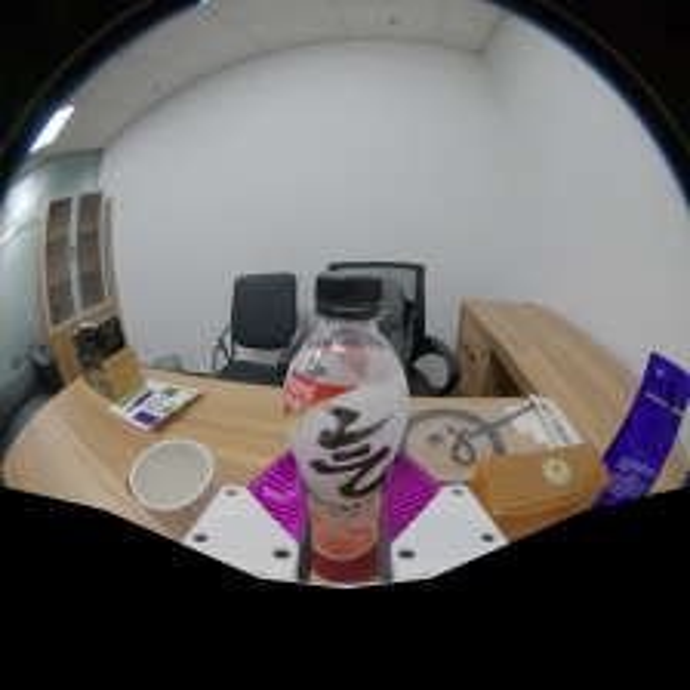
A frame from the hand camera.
How far off is the spot at [291, 257] from whoever took this picture? Reply in plain English.

The distance between the lens and the spot at [291, 257] is 146 cm.

From the camera's point of view, is the spot at [167, 174] more than 250 cm away? (Y/N)

N

Give me the depth of the spot at [478, 368]. Reply in plain English.

Looking through the camera, the spot at [478, 368] is about 81 cm away.

